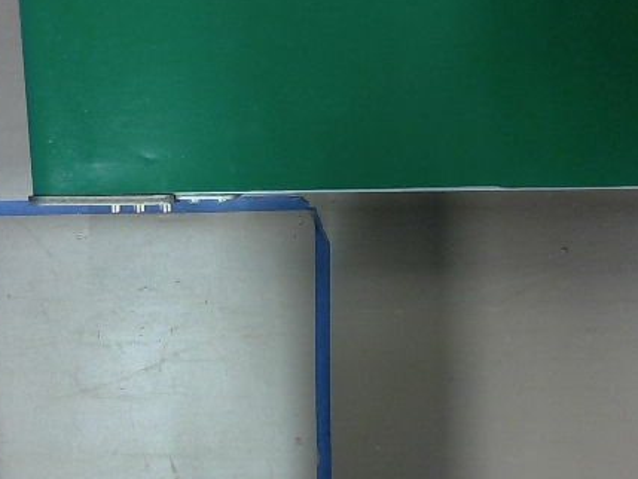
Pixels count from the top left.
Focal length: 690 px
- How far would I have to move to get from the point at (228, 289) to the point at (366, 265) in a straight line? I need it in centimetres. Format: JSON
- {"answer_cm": 9.4}
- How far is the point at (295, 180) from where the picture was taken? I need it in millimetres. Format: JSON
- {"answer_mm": 380}
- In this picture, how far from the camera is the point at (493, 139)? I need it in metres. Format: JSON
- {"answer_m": 0.384}
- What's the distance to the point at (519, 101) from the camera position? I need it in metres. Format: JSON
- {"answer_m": 0.383}
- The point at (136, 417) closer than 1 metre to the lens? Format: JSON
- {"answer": true}
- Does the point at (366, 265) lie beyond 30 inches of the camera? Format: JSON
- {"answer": false}
